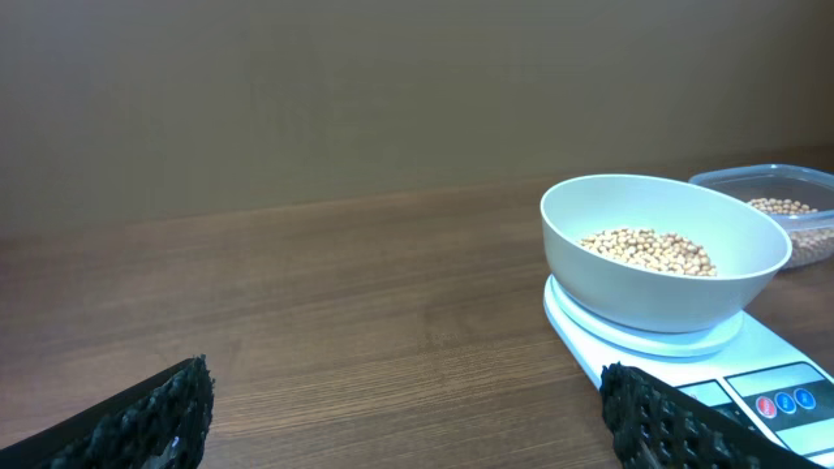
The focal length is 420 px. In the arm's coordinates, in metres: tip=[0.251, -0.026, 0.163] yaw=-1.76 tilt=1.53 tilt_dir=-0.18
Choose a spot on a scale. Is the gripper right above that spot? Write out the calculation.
Scale: pixel (731, 364)
Spot straight below the gripper: below the image
Error right in the image ≈ 0.211 m
Error up in the image ≈ 0.146 m
Image right, in the arm's axes = (cos(yaw), sin(yaw)) = (cos(-1.76), sin(-1.76)) = (-0.188, -0.982)
Image up, in the arm's axes = (-sin(yaw), cos(yaw)) = (0.982, -0.188)
Move = error right × image right + error up × image up = 0.211 × (-0.188, -0.982) + 0.146 × (0.982, -0.188) = (0.104, -0.235) m
Target = tip + move = (0.251, -0.026) + (0.104, -0.235) = (0.355, -0.261) m
Distance to move = √(0.104² + (-0.235)²) = 0.257 m
Lined up (within 0.02 m)? 0.257 ≥ 0.02, so no
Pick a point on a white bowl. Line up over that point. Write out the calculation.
White bowl: pixel (649, 300)
Spot straight below the gripper: below the image
Error right in the image ≈ 0.144 m
Error up in the image ≈ 0.149 m
Image right, in the arm's axes = (cos(yaw), sin(yaw)) = (cos(-1.76), sin(-1.76)) = (-0.188, -0.982)
Image up, in the arm's axes = (-sin(yaw), cos(yaw)) = (0.982, -0.188)
Move = error right × image right + error up × image up = 0.144 × (-0.188, -0.982) + 0.149 × (0.982, -0.188) = (0.119, -0.169) m
Target = tip + move = (0.251, -0.026) + (0.119, -0.169) = (0.370, -0.195) m
Distance to move = √(0.119² + (-0.169)²) = 0.207 m
Lined up before the move (within 0.02 m)? 0.207 ≥ 0.02, so no
